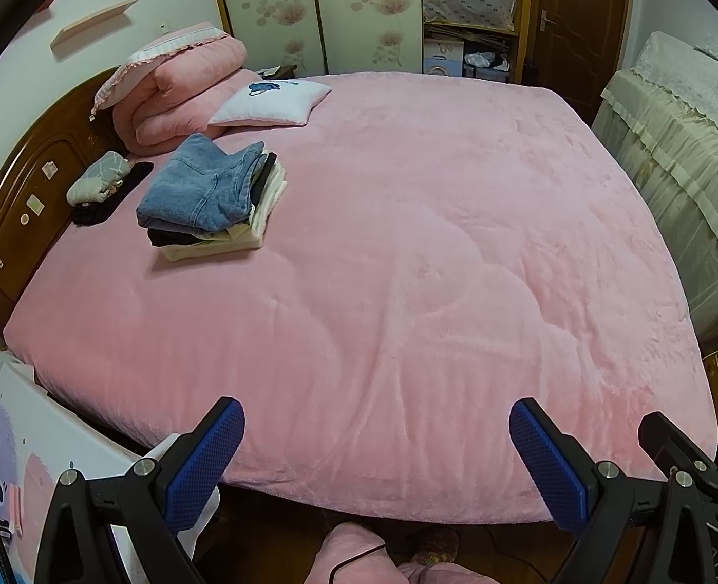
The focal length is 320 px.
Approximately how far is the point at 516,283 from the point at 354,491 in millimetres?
411

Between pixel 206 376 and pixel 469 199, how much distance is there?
1.978 feet

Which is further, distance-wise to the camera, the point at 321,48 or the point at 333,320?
the point at 321,48

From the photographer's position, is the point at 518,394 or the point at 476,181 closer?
the point at 518,394

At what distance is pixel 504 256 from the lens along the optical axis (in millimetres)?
523

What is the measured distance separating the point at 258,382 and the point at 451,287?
1.102ft

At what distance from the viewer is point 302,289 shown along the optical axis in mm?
531

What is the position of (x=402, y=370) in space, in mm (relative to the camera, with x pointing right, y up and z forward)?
(60, -108, 427)

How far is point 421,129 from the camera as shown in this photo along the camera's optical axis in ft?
2.782

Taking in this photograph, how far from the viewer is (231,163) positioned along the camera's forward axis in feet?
2.072

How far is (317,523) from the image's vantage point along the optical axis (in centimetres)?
73.1

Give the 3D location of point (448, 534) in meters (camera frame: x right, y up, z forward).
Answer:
(0.221, -0.611, 0.608)

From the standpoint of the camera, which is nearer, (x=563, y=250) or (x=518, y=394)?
(x=518, y=394)

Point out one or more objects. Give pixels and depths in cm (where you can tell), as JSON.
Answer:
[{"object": "white cushion", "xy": [272, 104], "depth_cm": 94.4}, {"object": "wide bed", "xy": [401, 251], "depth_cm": 55.5}, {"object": "floral wardrobe", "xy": [319, 14]}, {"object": "folded pink quilt", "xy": [180, 91], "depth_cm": 85.8}, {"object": "wooden headboard", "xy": [21, 204]}]

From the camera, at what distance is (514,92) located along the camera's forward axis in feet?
3.477

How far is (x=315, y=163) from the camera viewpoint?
0.778 m

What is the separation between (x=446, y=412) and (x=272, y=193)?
0.573 m

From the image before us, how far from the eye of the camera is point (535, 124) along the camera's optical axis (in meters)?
0.848
